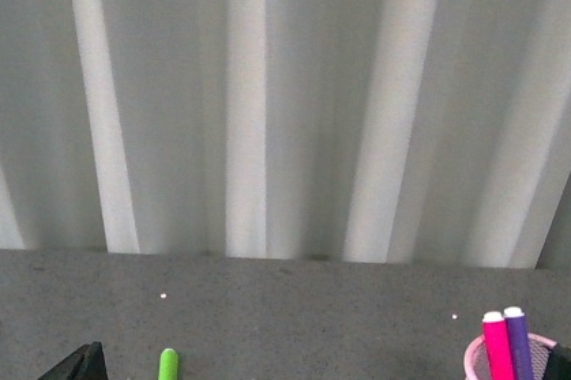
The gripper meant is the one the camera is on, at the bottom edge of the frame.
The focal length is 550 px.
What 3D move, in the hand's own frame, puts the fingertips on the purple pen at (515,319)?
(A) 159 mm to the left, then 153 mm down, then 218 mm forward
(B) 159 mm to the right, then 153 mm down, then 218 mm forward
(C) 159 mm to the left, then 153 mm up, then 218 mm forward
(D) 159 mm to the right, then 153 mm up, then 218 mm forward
B

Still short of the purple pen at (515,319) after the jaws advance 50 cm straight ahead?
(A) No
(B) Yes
A

